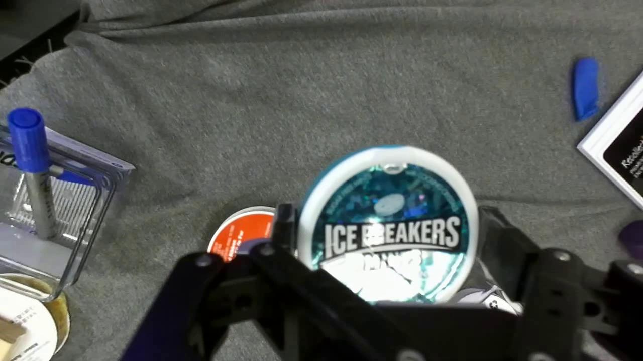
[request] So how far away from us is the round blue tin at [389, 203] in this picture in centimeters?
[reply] About 15.4 centimeters from the camera.
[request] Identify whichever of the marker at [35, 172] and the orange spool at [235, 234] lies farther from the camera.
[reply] Probably the orange spool.
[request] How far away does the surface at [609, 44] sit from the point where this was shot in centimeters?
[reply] I'd estimate 38.0 centimeters.
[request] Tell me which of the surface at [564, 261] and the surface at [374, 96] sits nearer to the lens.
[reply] The surface at [564, 261] is closer to the camera.
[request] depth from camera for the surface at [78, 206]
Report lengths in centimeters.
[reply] Close to 30.5 centimeters.
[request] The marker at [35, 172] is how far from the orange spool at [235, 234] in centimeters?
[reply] It's about 16.5 centimeters.
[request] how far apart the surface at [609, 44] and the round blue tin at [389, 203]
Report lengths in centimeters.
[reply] About 38.2 centimeters, straight-line.
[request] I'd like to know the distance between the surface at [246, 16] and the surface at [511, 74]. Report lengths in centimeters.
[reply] That's roughly 27.2 centimeters.
